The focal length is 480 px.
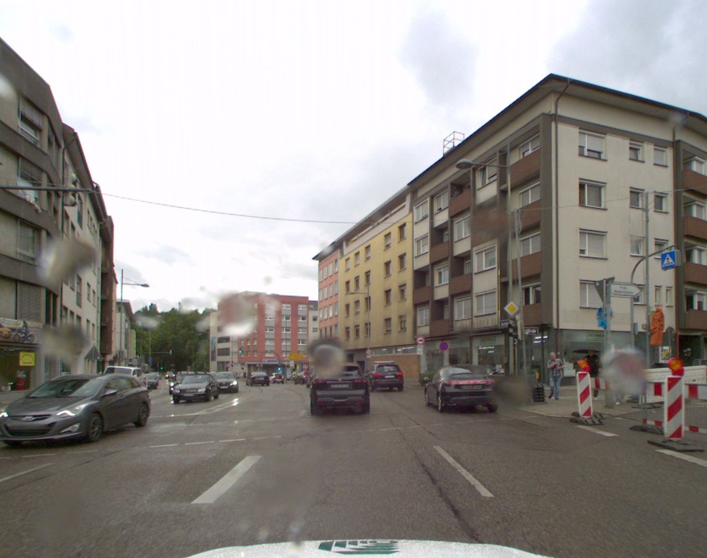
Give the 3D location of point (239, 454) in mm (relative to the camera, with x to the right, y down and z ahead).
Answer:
(-1942, 2954, 7895)

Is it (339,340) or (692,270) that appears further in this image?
(339,340)

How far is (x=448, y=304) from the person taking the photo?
39084 millimetres

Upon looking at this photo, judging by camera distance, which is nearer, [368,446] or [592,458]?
[592,458]

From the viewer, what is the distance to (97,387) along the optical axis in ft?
38.3

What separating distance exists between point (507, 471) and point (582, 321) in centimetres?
2399

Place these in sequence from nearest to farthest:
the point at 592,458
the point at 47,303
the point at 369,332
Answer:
the point at 592,458, the point at 47,303, the point at 369,332

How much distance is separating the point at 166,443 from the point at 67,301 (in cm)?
2626

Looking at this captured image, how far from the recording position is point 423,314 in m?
41.0

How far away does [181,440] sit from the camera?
380 inches

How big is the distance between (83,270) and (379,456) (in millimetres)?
37463

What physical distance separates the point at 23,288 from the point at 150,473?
2073cm

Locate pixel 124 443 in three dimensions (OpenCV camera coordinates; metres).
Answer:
(-4.66, 3.31, 9.43)

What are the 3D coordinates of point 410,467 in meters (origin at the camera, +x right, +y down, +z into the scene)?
(0.82, 2.66, 6.60)

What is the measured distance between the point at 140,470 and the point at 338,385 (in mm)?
7378

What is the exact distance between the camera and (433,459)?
7192mm

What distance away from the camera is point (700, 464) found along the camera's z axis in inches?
248

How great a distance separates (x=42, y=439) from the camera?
370 inches

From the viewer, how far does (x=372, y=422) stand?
39.3ft

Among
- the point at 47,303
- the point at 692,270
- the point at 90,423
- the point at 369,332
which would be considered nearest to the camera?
the point at 90,423

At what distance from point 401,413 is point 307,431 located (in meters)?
4.36

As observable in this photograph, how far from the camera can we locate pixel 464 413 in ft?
45.5
